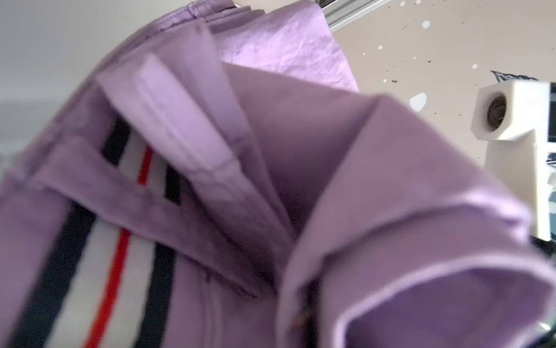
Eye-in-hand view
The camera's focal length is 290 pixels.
Are the camera and the spot at pixel x=489, y=139 separated by more than 290 mm?
[A] No
[B] Yes
[A]
Is the distance from the camera to the spot at pixel x=5, y=25 greater than the distance to the spot at pixel x=424, y=49?
[A] Yes
[B] No
[B]
Camera distance of the spot at pixel x=57, y=26?
[A] 152 mm
[B] 1207 mm
[C] 605 mm
[D] 303 mm
[D]
Let me know the depth of the spot at pixel x=1, y=0.
[A] 268 mm
[B] 64 mm
[C] 546 mm
[D] 131 mm
[A]
What's the z-distance of the spot at pixel x=487, y=66 from the camera?
[A] 532 mm
[B] 117 mm
[C] 249 mm
[D] 55 mm
[A]
Distance of the spot at pixel x=536, y=32 from the lens?
[A] 494 mm
[B] 246 mm
[A]
